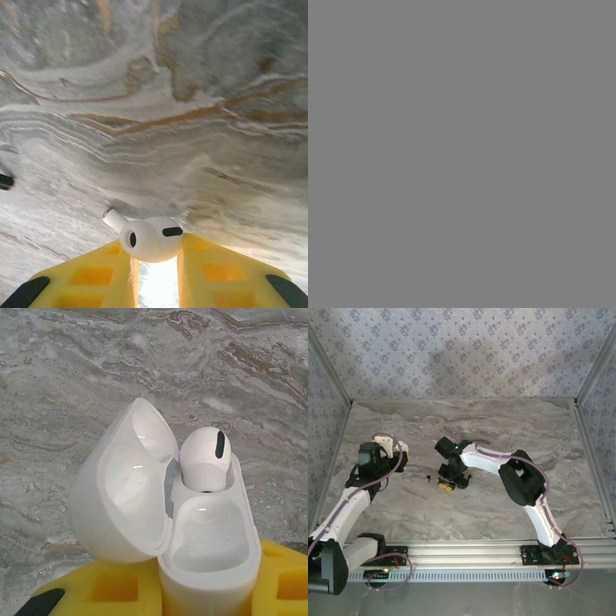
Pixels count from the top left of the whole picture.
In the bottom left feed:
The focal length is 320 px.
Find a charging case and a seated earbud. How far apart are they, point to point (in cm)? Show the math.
Charging case: pixel (210, 555), depth ≈ 6.4 cm
Seated earbud: pixel (205, 457), depth ≈ 7.8 cm
Difference across the image ≈ 1.9 cm
Depth difference = 7.8 − 6.4 = 1.4 cm
Total distance = √(difference across the image² + depth difference²) = √(1.9² + 1.4²) = 2.4 cm
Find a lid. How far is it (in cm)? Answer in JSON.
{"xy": [120, 486], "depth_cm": 6.2}
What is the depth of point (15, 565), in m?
0.211
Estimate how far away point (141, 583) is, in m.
0.064
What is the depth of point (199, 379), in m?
0.335
